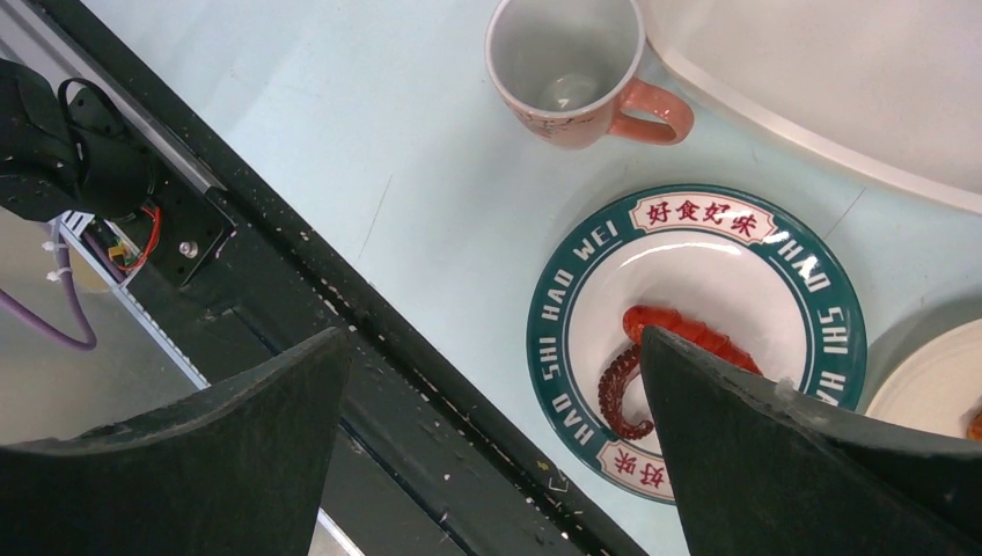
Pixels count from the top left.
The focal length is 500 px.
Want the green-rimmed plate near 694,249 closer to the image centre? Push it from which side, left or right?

right

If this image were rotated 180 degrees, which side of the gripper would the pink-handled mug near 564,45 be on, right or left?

left

